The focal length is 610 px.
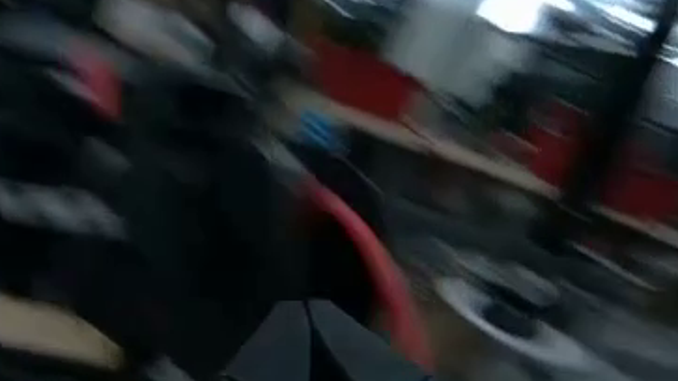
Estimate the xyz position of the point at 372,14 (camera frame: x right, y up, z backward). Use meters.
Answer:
(0.225, 1.294, -4.628)

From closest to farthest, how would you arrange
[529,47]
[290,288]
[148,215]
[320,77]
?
[290,288], [148,215], [320,77], [529,47]

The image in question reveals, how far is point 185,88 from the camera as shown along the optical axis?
10.57 inches

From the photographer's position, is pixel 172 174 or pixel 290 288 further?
pixel 172 174

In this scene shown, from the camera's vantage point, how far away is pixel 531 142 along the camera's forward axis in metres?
2.887

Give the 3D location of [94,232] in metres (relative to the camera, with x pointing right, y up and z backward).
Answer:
(-0.093, -0.016, -0.219)

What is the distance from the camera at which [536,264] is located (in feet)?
6.187

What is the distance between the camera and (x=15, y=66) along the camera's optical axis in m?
0.939

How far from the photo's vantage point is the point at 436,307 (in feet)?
8.583

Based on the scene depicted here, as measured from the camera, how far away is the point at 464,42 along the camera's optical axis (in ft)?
15.392

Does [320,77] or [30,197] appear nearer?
[30,197]

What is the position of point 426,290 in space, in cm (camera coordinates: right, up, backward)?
(36.2, -42.9, -265.6)

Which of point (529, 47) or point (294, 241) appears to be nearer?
point (294, 241)

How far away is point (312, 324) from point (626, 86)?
69.37 inches

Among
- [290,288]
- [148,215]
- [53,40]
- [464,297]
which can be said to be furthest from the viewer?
[464,297]

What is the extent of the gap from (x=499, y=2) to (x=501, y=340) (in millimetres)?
3523

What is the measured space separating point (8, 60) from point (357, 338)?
3.444 ft

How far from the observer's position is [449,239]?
2.713 m

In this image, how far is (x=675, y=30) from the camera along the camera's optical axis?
164.0 centimetres

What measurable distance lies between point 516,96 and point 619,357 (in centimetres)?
176.1

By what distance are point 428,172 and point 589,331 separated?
1.644 metres

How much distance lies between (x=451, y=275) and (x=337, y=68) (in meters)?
1.119

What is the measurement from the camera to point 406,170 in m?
2.512
